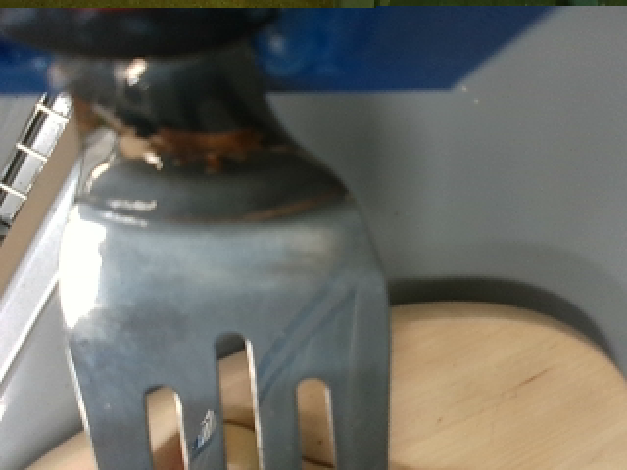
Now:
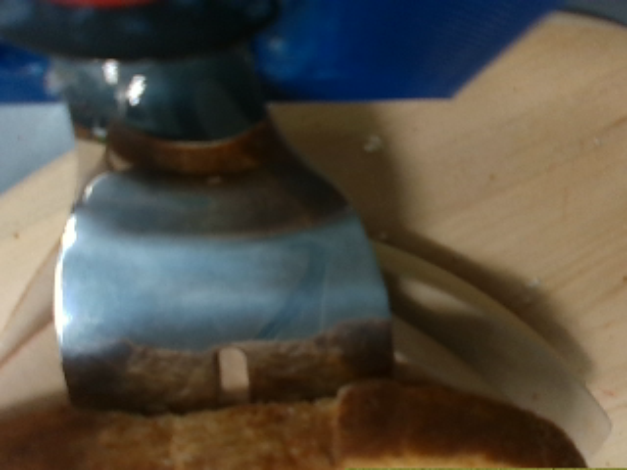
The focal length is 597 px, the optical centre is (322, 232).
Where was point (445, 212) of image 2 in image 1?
[405, 444]
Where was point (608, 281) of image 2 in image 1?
out of view
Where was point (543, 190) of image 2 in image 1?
[476, 425]
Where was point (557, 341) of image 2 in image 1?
out of view
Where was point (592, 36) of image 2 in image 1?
[509, 328]
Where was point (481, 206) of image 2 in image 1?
[431, 438]
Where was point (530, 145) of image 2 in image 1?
[466, 398]
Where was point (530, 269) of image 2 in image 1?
out of view
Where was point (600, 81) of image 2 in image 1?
[516, 355]
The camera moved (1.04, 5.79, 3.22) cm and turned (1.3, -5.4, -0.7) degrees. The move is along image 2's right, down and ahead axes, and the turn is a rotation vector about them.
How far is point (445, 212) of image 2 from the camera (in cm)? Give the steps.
In image 1: (405, 444)
Lens distortion: small
Without the rotation = (405, 444) rotated by (-1.3, 5.4, 0.7) degrees = (461, 465)
Shift in y = 465 - 212 = 253 px
Pixels from centre = 465 - 232 = 233 px
Depth = (focal length * move down - pixels from centre * move ahead) / shift = (597 * 5.79 - 233 * 3.22) / 253 = (3456.63 - 750.26) / 253 = 2706.37 / 253 = 10.7 cm
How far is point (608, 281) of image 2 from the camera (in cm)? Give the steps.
In image 1: out of view, so can't triangulate
Depth by eye: about 11.6 cm
